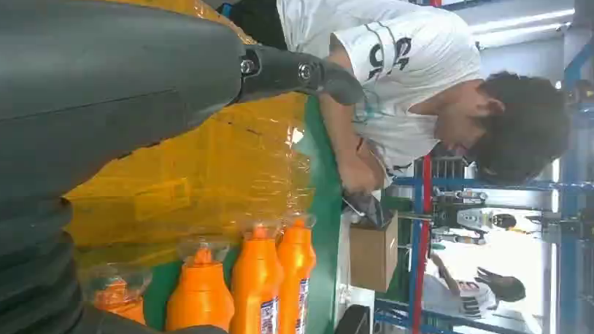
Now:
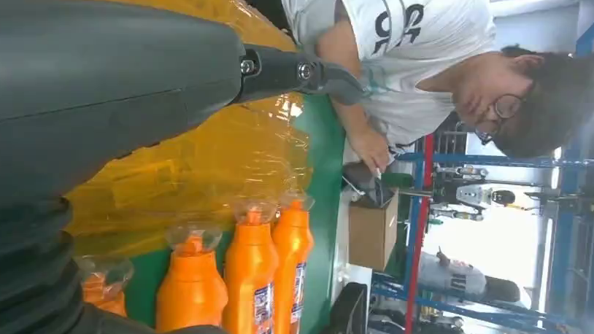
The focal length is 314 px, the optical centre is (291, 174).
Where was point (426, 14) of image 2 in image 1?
[413, 46]
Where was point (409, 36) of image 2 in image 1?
[399, 65]
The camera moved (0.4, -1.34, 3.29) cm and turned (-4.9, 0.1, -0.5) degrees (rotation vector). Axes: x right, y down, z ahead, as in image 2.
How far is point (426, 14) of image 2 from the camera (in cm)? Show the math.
In image 1: (413, 46)
Lens distortion: small
Without the rotation = (413, 46) rotated by (4.9, -0.1, 0.5) degrees = (418, 15)
Parallax in x = 418 − 426 = -8 px, too small to triangulate
Estimated depth ≈ 64.7 cm
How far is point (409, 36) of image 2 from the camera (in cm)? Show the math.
In image 1: (399, 65)
Lens distortion: small
Without the rotation = (399, 65) rotated by (4.9, -0.1, 0.5) degrees = (403, 35)
Parallax in x = 403 − 409 = -6 px, too small to triangulate
Estimated depth ≈ 68.7 cm
